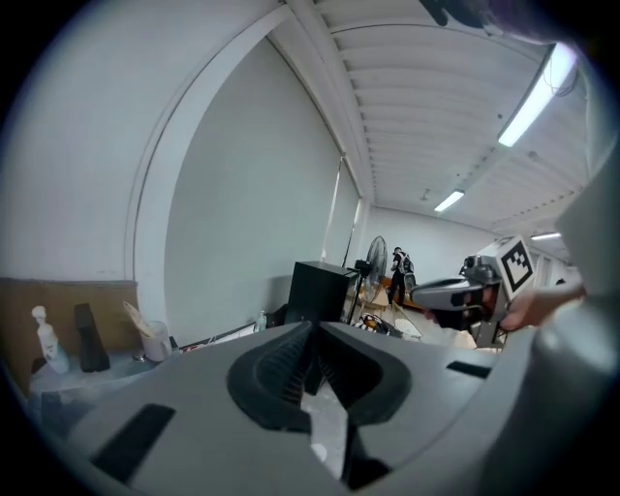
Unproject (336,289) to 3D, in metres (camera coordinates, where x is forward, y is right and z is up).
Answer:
(0.884, 0.144, -0.253)

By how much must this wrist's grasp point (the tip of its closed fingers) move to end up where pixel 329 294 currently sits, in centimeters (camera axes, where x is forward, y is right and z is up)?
(79.3, 9.6, -23.6)

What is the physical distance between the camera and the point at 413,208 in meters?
3.85

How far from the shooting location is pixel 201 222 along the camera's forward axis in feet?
2.02

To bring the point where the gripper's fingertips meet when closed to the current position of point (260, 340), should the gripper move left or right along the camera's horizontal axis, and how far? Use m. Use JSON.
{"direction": "left", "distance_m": 0.040}

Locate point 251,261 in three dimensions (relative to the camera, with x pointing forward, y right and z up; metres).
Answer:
(0.962, -0.428, -0.086)

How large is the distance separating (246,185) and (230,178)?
0.12 metres

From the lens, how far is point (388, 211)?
429.5cm

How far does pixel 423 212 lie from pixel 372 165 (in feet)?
8.52

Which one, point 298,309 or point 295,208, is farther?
point 295,208

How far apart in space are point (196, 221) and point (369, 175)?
10.725 feet

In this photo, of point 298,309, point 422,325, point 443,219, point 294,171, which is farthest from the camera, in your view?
point 443,219

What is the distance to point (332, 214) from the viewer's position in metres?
2.14

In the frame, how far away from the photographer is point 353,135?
5.452ft

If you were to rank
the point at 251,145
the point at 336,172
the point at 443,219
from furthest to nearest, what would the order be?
1. the point at 443,219
2. the point at 336,172
3. the point at 251,145

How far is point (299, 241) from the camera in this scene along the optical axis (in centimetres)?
146.6

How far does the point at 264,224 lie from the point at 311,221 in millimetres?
684

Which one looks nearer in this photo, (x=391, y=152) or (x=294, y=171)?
(x=294, y=171)

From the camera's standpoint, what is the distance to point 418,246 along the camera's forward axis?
3.93 m

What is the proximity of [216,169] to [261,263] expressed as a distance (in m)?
0.68

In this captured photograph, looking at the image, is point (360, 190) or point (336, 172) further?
point (360, 190)

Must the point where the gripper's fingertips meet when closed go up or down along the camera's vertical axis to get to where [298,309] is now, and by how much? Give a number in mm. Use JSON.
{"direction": "down", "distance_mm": 387}

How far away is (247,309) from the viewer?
1002 mm

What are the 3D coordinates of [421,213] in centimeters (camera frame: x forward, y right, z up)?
(387.8, 337.0, 109.1)

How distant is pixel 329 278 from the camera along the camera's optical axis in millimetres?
910

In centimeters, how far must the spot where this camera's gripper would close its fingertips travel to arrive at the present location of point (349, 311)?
120.8

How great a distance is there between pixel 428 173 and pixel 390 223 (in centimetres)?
218.6
